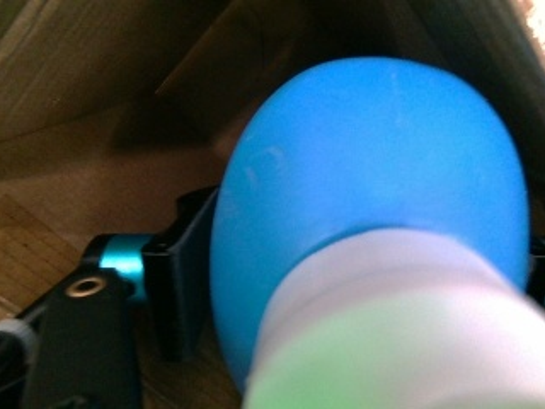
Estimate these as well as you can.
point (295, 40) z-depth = 19.5 cm
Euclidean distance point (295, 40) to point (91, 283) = 16.6 cm
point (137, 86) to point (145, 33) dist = 4.5 cm
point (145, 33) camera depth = 12.3 cm
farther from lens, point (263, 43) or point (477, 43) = Point (263, 43)
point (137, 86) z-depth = 16.5 cm
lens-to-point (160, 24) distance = 13.0 cm
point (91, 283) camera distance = 7.2 cm
